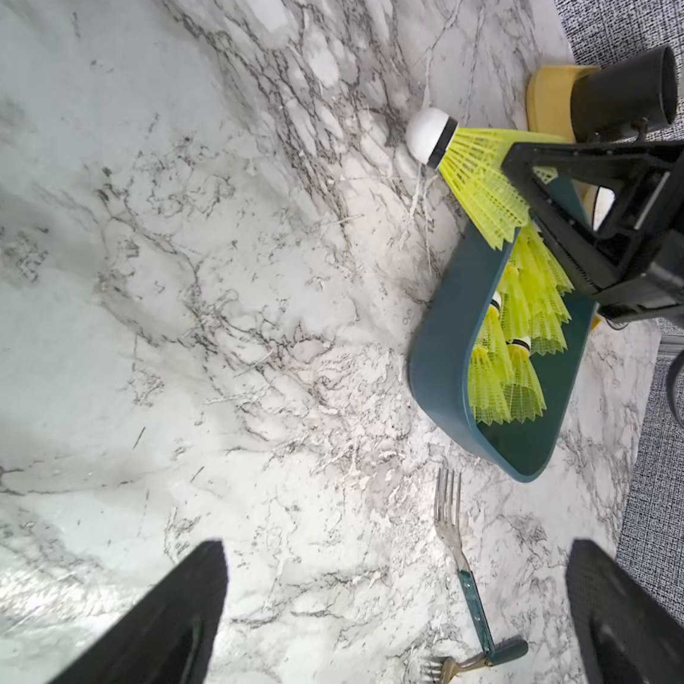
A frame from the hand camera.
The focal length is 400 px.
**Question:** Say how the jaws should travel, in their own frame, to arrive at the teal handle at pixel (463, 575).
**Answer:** 6.9 centimetres right, 26.9 centimetres down and 17.5 centimetres forward.

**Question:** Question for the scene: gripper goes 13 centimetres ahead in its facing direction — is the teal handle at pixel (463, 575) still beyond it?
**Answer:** Yes.

